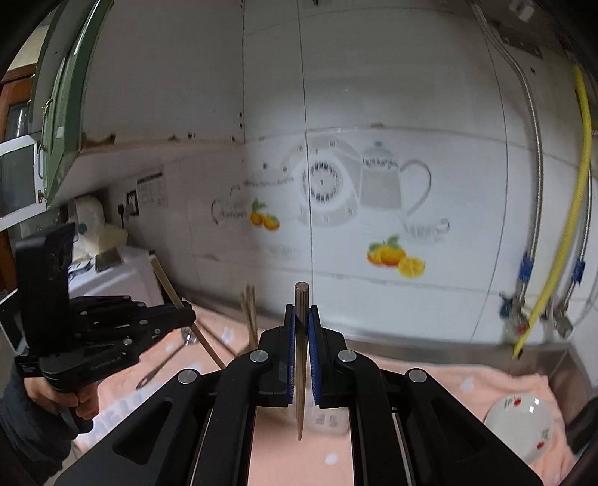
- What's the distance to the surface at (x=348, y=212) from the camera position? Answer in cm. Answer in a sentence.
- The surface at (x=348, y=212) lies at roughly 35.8 cm from the camera.
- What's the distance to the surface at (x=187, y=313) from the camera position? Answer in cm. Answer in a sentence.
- The surface at (x=187, y=313) lies at roughly 18.3 cm from the camera.
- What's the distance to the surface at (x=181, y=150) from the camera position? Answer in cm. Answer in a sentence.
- The surface at (x=181, y=150) lies at roughly 33.2 cm from the camera.
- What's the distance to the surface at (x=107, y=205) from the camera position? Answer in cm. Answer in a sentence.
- The surface at (x=107, y=205) lies at roughly 74.9 cm from the camera.
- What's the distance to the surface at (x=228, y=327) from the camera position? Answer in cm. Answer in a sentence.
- The surface at (x=228, y=327) lies at roughly 53.3 cm from the camera.
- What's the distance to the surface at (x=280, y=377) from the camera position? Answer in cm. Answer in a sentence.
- The surface at (x=280, y=377) lies at roughly 7.2 cm from the camera.
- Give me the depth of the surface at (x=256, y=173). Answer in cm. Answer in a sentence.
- The surface at (x=256, y=173) sits 40.1 cm from the camera.
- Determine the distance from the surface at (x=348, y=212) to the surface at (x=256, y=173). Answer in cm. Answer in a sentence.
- The real-world distance between the surface at (x=348, y=212) and the surface at (x=256, y=173) is approximately 18.1 cm.
